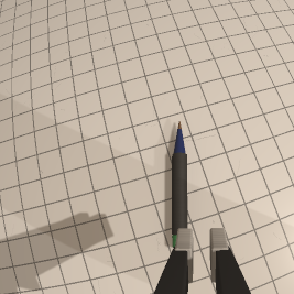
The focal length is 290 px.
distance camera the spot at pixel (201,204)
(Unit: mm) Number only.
243
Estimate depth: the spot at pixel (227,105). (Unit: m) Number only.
0.268
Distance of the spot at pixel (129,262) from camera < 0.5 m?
yes
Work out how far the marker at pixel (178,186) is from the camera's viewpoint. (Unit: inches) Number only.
9.3
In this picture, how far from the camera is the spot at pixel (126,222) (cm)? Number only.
24.5
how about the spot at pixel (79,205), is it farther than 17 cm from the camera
yes
